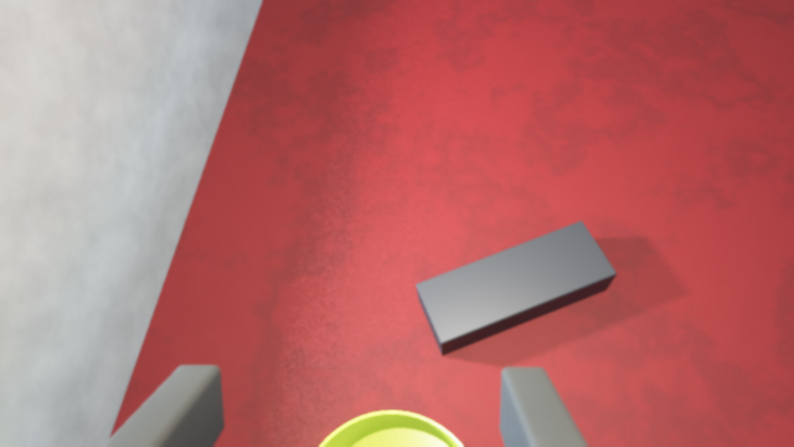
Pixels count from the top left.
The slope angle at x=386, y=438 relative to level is 0°.
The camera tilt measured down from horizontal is 59°.
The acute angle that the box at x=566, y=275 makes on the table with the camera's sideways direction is 20°.
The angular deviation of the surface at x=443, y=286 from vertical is 90°.
